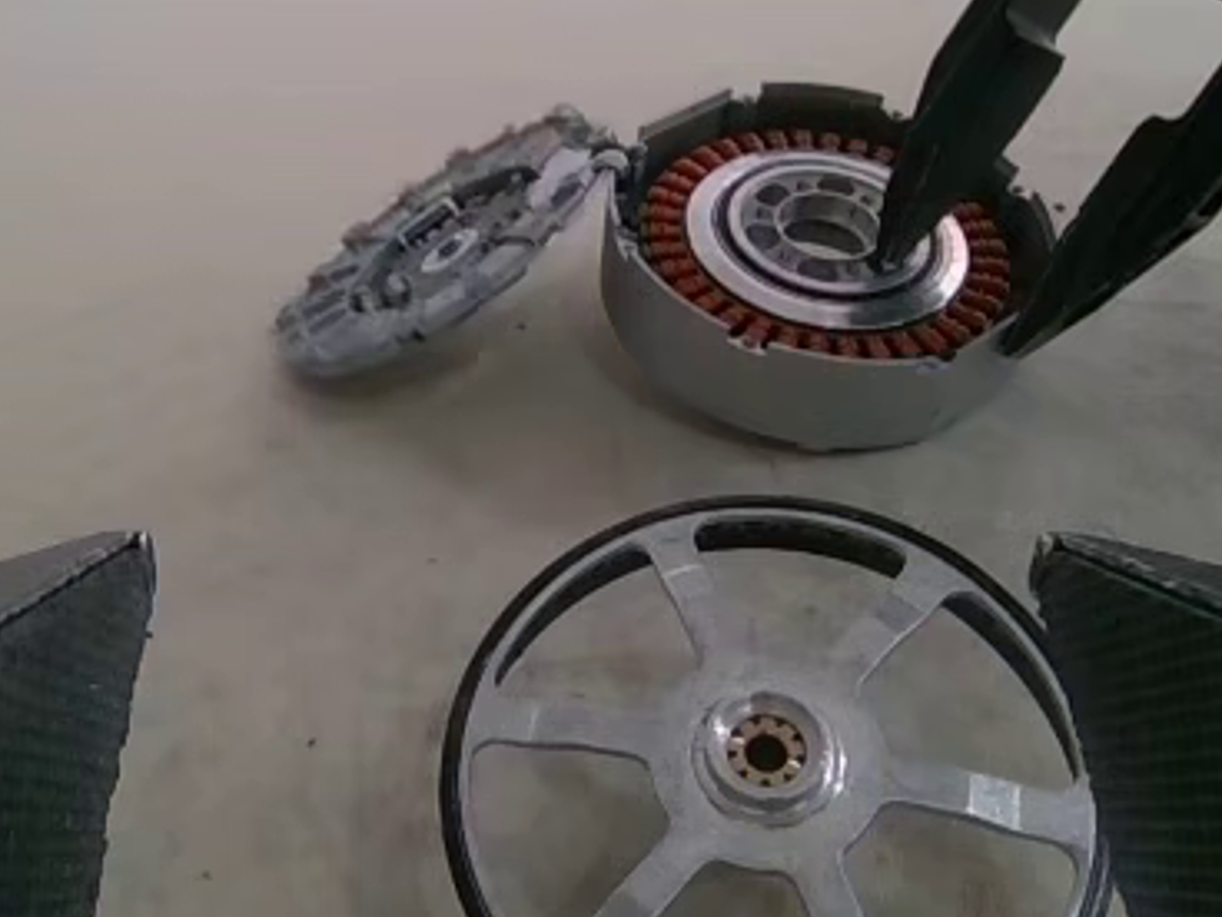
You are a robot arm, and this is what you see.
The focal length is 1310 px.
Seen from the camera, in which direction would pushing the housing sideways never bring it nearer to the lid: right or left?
Right
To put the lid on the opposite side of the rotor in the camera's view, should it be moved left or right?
Right
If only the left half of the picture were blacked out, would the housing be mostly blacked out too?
No
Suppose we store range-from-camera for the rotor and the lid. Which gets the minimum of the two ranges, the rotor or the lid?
The rotor
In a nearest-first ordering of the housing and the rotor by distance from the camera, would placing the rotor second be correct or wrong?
Wrong
